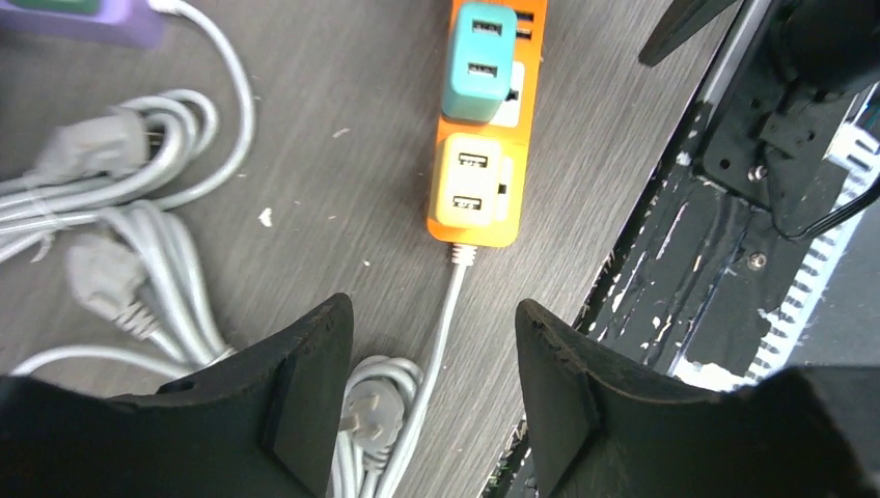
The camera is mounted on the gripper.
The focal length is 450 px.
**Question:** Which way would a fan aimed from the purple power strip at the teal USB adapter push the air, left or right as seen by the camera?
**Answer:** Right.

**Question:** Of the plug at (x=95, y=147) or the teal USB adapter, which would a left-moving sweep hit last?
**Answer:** The plug.

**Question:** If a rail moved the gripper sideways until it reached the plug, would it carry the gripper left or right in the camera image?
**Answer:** Left.

